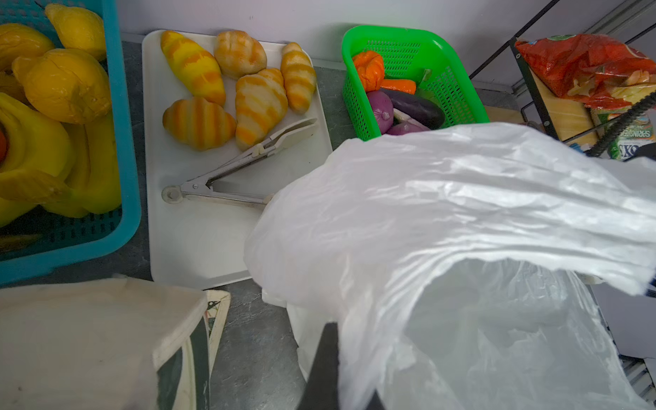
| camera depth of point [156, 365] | 127 millimeters |
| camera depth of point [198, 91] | 358 millimeters |
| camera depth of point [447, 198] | 84 millimeters |
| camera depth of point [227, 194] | 321 millimeters |
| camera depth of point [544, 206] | 82 millimeters |
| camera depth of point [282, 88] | 392 millimeters |
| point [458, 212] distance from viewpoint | 79 millimeters |
